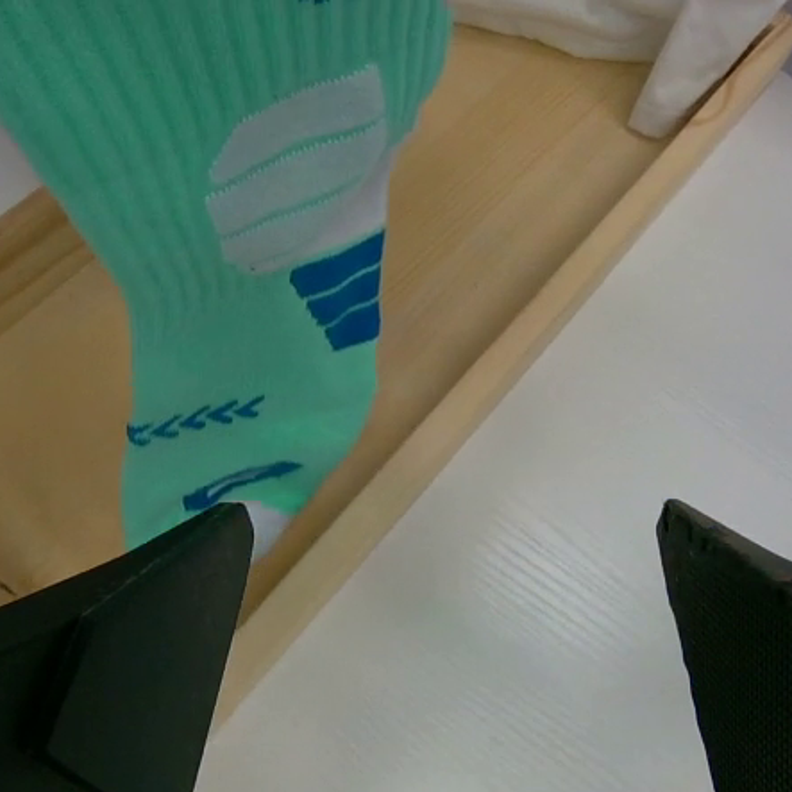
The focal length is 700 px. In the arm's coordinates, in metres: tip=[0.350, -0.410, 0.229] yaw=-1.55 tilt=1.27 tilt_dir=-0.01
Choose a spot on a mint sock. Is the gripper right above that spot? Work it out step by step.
Mint sock: at (211, 138)
Spot straight below the gripper: (407, 634)
Gap right in the image ~ -0.048 m
Gap up in the image ~ 0.061 m
Image right, in the arm's axes = (cos(yaw), sin(yaw)) = (cos(-1.55), sin(-1.55)) = (0.021, -1.000)
Image up, in the arm's axes = (-sin(yaw), cos(yaw)) = (1.000, 0.021)
Move = gap right * image right + gap up * image up = -0.048 * (0.021, -1.000) + 0.061 * (1.000, 0.021) = (0.060, 0.049) m
Target = tip + move = (0.350, -0.410) + (0.060, 0.049) = (0.410, -0.361) m
Distance to move = sqrt(0.060**2 + 0.049**2) = 0.077 m
Lined up (within 0.02 m)? 0.077 >= 0.02, so no
